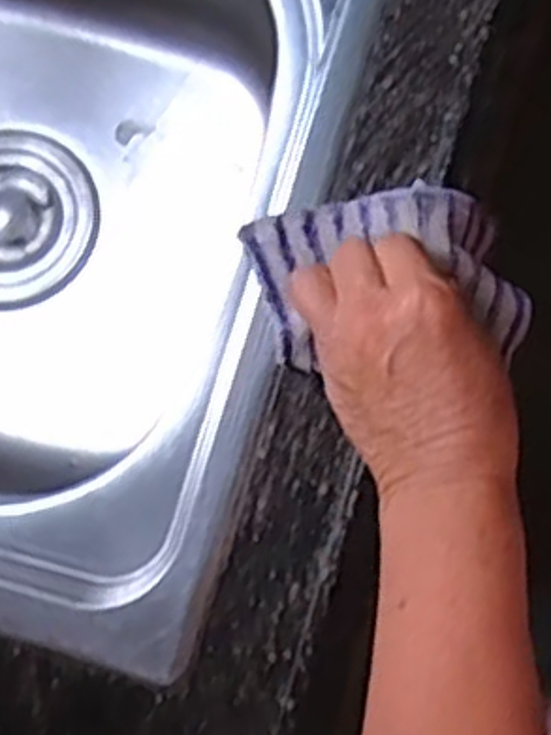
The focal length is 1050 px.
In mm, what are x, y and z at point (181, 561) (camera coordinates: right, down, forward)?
(-38, 80, 459)

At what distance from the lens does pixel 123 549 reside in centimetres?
47.9

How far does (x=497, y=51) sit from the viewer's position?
18.61 inches

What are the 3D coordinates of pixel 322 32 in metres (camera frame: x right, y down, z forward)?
(0.022, -0.159, 0.492)

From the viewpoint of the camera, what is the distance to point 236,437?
463 mm

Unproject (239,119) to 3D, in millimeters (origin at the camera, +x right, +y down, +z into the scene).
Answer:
(-22, -155, 653)

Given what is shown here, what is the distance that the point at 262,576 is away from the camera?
0.459 meters

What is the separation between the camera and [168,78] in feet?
2.190

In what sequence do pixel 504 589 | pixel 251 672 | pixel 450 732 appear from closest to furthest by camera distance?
1. pixel 450 732
2. pixel 504 589
3. pixel 251 672

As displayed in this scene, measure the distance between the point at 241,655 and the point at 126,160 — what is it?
344mm

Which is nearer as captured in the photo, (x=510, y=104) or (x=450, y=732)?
(x=450, y=732)

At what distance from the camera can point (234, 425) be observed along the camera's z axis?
0.462m

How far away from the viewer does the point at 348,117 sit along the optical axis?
476mm

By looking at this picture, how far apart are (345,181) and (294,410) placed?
10.6 centimetres

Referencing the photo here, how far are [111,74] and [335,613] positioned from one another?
0.390 meters

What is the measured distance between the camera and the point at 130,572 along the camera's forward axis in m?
0.474

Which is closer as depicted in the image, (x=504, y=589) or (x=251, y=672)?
(x=504, y=589)

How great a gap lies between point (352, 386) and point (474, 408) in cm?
4.8

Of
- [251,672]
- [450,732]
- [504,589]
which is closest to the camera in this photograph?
[450,732]

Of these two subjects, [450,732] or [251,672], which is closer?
[450,732]

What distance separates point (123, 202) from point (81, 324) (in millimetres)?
81

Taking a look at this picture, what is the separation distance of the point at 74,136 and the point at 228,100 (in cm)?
10.5

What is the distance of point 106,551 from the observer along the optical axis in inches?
18.82
